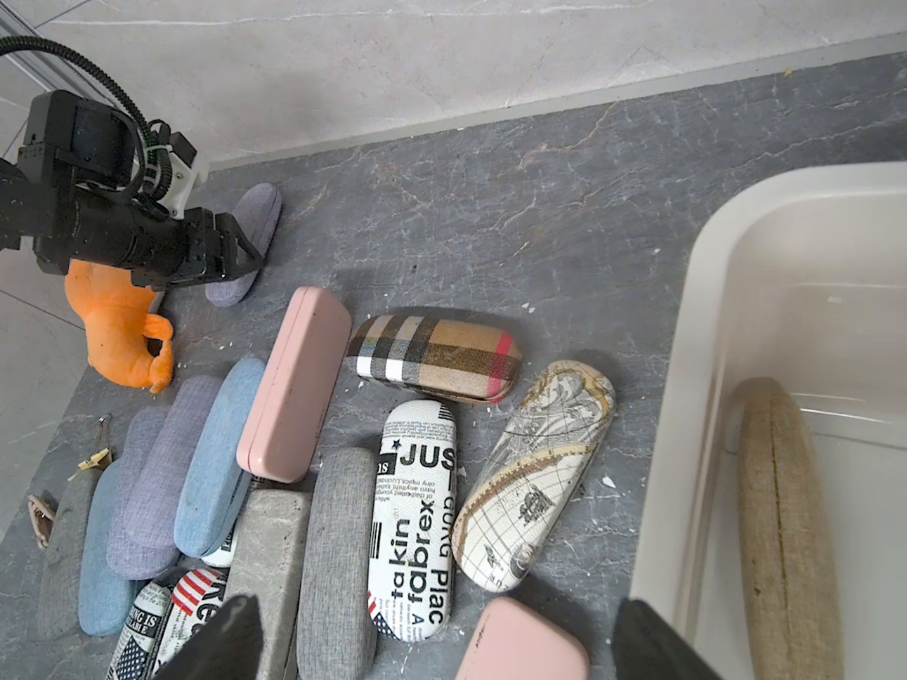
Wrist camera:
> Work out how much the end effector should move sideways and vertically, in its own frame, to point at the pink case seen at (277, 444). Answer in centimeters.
Go 13.9 cm to the left and 15.3 cm down.
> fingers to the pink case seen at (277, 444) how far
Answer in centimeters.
My estimate: 32.8 cm.
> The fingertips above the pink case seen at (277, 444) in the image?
No.
